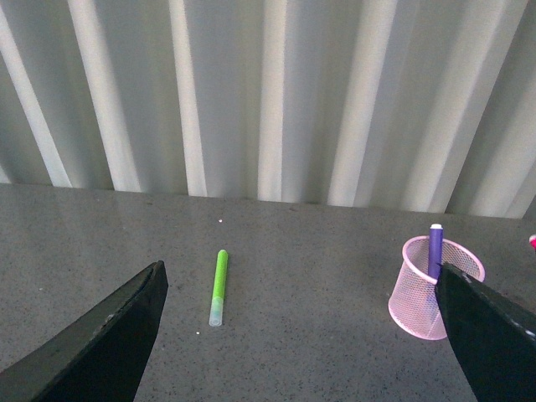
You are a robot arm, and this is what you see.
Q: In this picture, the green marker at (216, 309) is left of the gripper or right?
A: left
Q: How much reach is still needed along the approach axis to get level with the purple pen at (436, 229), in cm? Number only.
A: 26.3
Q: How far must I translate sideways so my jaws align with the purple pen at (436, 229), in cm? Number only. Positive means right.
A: 20.0
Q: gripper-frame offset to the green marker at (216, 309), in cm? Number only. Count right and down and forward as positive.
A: -7.4, 25.8, 22.6
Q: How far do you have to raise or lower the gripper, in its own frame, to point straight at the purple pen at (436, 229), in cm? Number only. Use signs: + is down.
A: 16.2
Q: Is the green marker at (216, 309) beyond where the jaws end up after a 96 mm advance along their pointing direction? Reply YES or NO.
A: YES
